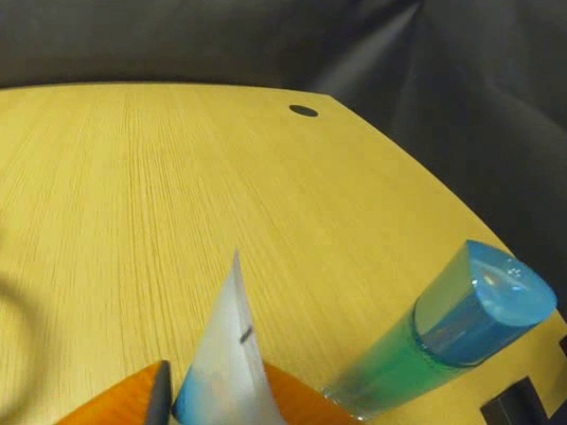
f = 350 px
Locate a blue cap and estimate the distance from the camera (inches).
Answer:
column 456, row 325, 3.4 in
Find the counter. Give the pixel, then the depth in inches.
Answer:
column 127, row 188, 11.3 in
Is the spot at column 67, row 39 or the spot at column 331, row 213 the nearer one? Reply in plain English.
Answer:
The spot at column 331, row 213 is nearer.
What distance is the spot at column 251, row 405 from the camera at in inches? Reply in plain English.
Answer:
Somewhere near 3.1 in.
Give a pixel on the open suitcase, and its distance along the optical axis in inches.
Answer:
I don't see the open suitcase anywhere in the frame.
